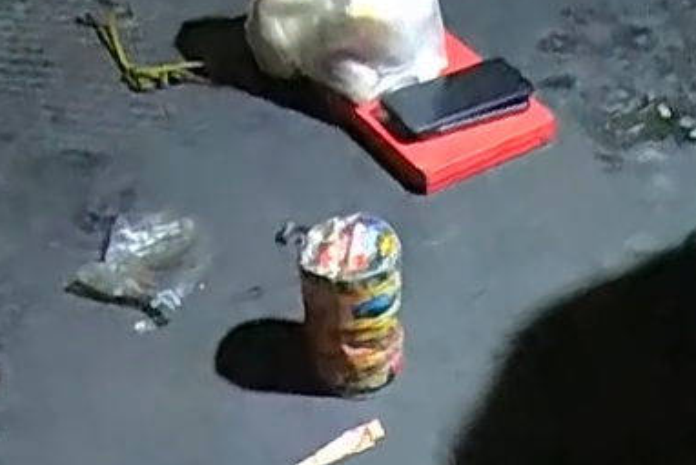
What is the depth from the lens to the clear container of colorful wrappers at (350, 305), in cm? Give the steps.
Edge pixels: (345, 214), (354, 397)
True size across the view ~ 15.6 cm
Size in the image = sqrt((354 - 345)**2 + (397 - 214)**2) = 183 px
Focal length ~ 1050 px
Depth = focal length * true size / size in the image = 1050 * 15.6 / 183 = 89.5 cm
